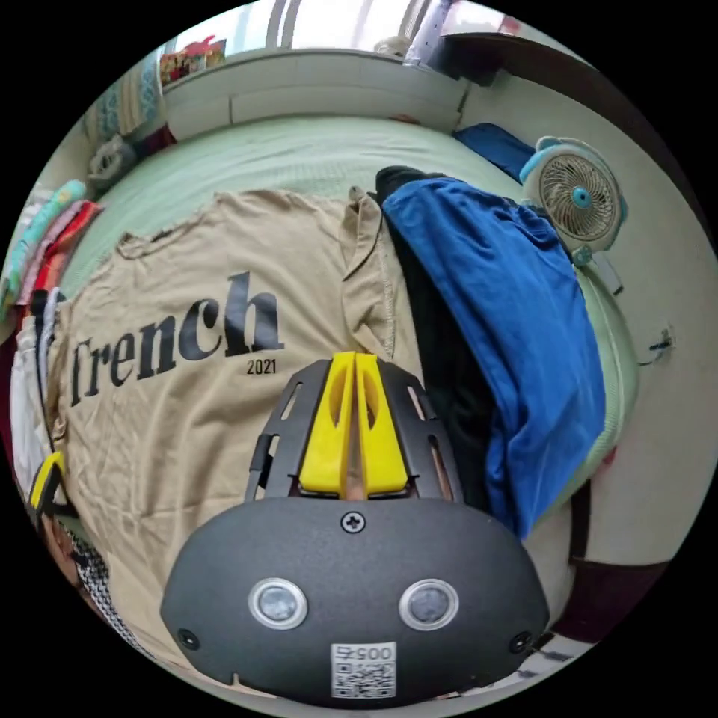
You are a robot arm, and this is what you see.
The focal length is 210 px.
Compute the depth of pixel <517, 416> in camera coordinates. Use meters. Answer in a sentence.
Measured from the camera, pixel <517, 416> is 0.121 meters away.
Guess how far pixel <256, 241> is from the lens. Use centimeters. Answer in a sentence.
Along the camera's viewing axis, pixel <256, 241> is 24.0 centimeters out.
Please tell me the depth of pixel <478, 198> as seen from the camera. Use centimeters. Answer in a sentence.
The distance from the camera to pixel <478, 198> is 17.1 centimeters.
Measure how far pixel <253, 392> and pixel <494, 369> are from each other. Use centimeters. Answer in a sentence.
The distance from pixel <253, 392> to pixel <494, 369> is 20.8 centimeters.
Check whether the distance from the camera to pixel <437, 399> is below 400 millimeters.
Yes.
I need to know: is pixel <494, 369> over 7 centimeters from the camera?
Yes.
